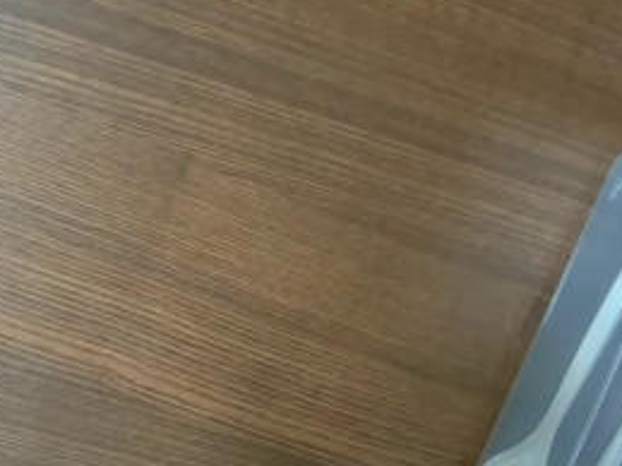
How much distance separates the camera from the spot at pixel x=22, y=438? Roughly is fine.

Approximately 31 cm.

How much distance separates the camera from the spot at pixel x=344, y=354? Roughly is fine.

Approximately 34 cm.

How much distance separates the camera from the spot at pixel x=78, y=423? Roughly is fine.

Approximately 31 cm.

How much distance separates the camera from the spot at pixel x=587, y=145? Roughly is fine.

Approximately 35 cm.

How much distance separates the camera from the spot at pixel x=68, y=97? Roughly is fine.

Approximately 30 cm.

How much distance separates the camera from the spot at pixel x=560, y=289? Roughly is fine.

Approximately 36 cm.

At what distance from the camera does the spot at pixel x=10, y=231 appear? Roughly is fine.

Approximately 30 cm.

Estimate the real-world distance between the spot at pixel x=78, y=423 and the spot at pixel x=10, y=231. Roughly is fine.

Approximately 8 cm.

